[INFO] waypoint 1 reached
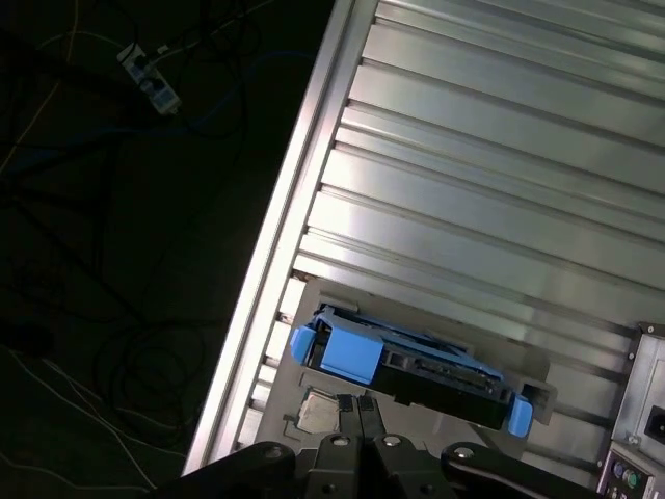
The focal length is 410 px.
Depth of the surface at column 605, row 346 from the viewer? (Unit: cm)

35.0 cm

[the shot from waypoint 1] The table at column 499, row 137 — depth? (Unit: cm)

36.0 cm

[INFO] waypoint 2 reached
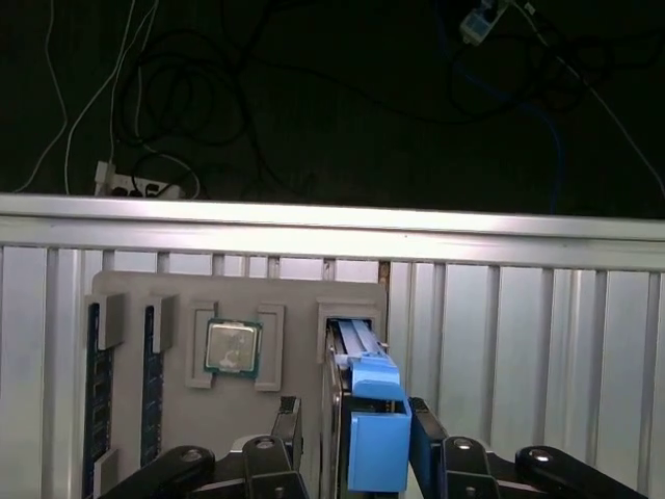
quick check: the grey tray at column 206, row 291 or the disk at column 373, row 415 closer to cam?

the disk

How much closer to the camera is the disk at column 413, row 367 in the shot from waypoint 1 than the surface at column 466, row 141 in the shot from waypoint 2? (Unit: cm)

93.6 cm

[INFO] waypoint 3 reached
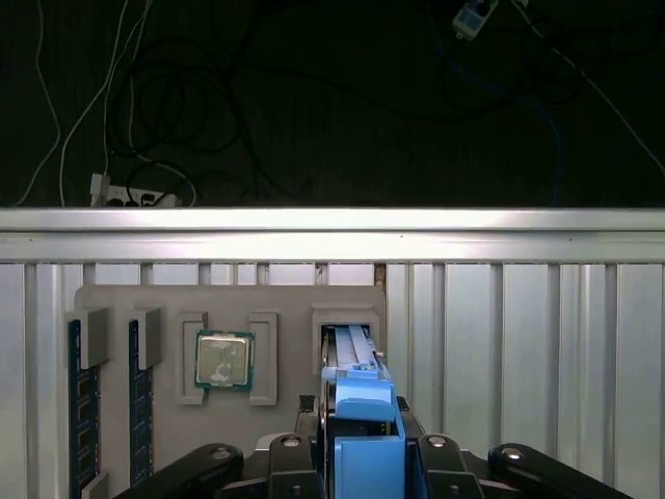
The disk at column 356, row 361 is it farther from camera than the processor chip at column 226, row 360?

no

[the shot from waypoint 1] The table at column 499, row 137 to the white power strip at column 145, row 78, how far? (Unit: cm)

116.6 cm

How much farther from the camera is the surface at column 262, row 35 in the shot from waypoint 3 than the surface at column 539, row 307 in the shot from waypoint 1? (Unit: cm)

75.5 cm

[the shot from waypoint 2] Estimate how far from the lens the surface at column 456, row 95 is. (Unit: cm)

113.2 cm

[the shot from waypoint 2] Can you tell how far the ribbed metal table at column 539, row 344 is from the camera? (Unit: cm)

29.9 cm

